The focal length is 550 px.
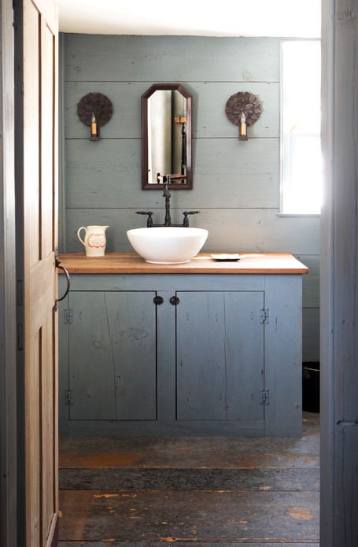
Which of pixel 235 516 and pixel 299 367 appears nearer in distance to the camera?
pixel 235 516

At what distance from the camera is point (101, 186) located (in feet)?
11.9

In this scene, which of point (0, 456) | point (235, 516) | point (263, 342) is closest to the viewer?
point (0, 456)

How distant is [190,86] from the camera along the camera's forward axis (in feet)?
11.6

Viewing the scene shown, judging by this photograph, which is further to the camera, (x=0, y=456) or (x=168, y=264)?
(x=168, y=264)

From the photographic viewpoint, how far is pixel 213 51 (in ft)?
11.6

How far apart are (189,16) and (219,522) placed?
2652mm

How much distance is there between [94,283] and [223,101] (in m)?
1.49

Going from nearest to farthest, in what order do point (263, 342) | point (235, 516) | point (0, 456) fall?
point (0, 456), point (235, 516), point (263, 342)

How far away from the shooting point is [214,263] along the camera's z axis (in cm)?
320

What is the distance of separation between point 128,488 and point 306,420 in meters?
1.29

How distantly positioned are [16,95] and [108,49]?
7.15 ft

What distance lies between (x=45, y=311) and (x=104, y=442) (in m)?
1.46

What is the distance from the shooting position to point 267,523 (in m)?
2.37

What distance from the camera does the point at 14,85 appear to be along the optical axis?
1.52 metres

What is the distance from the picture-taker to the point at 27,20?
5.07 ft

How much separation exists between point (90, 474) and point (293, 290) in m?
1.42

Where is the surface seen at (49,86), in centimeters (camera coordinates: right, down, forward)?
(-47, -67, 194)

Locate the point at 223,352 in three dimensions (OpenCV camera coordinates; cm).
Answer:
(25, 43, 311)

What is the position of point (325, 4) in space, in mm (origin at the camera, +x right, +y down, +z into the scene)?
(404, -742, 1483)

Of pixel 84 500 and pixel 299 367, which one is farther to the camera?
pixel 299 367

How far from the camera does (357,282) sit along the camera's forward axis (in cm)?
152

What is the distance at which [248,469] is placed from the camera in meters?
2.83
